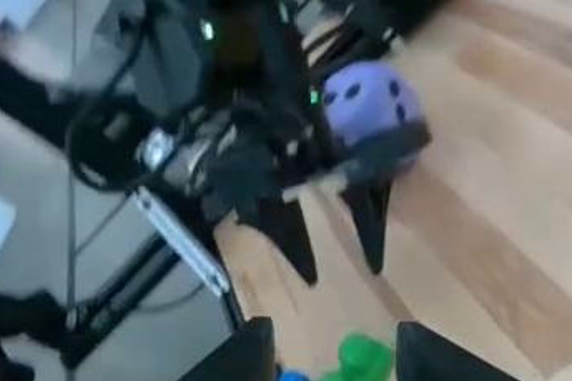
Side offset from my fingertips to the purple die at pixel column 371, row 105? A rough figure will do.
Right by 6cm
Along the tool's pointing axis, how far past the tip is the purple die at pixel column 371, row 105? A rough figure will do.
Approximately 38cm
